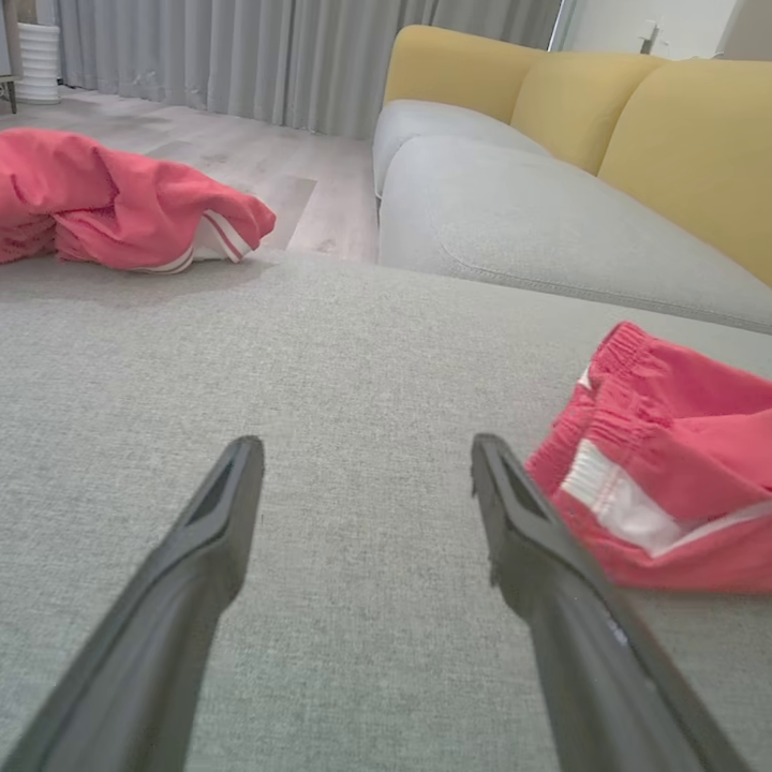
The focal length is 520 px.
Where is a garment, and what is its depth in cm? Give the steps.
Position in the image: (123, 210)
Endpoints: (24, 129), (35, 253)
Size in the image = √((35 - 24)² + (253 - 129)²) = 124 px
Real size ≈ 7.7 cm
Depth = focal length × real size / size in the image = 520 × 7.7 / 124 = 32.3 cm
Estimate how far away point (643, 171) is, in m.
1.290
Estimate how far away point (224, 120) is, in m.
3.194
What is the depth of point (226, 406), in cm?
24.9
